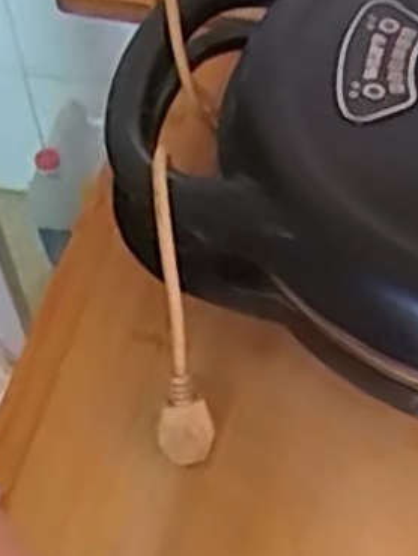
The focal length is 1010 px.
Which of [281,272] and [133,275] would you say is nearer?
[281,272]

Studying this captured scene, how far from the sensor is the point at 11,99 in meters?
1.560

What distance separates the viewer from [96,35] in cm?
140.6

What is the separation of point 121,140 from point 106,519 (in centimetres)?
22.4

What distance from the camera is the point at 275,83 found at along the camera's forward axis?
624 millimetres

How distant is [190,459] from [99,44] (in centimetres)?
94.7

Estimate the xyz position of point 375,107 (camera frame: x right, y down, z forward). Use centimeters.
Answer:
(9.6, -9.8, 58.4)

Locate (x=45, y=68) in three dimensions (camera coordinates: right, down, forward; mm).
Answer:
(-229, -297, 1498)

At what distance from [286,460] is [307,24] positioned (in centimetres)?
27.6

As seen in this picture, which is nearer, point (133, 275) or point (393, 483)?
point (393, 483)

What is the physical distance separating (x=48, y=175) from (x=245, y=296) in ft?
3.168

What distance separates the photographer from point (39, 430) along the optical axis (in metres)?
0.655

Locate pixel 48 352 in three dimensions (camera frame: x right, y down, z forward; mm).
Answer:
(-105, 50, 684)

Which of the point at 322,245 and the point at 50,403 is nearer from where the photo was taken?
the point at 322,245

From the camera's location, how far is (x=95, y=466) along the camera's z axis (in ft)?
2.052

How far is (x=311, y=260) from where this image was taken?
52.7cm

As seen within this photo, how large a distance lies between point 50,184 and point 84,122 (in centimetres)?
10.4

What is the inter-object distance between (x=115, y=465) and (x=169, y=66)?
0.257m

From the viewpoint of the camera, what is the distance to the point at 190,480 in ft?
1.952

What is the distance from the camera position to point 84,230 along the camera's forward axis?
2.288ft

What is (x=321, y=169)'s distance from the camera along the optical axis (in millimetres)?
553
